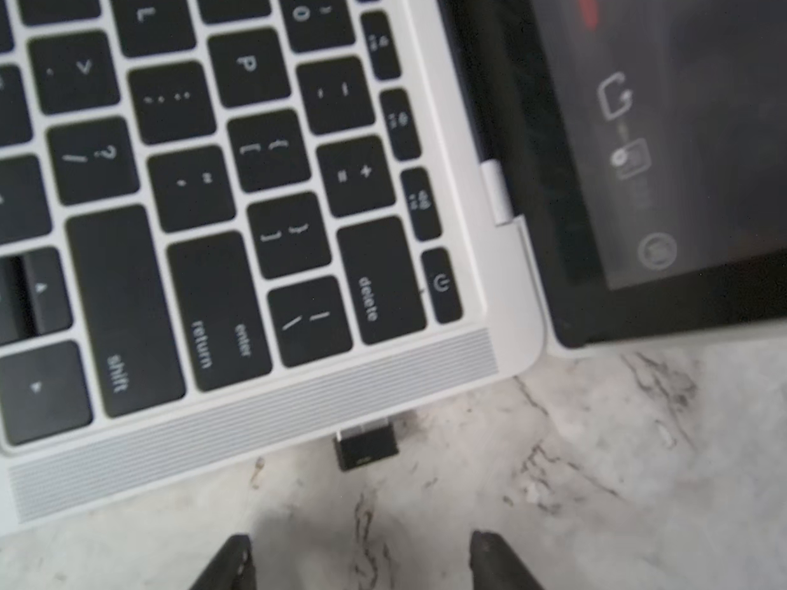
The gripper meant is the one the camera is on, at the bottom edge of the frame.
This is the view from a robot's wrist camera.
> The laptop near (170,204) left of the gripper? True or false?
true
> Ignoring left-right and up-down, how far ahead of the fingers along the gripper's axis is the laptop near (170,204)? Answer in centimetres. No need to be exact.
3 centimetres
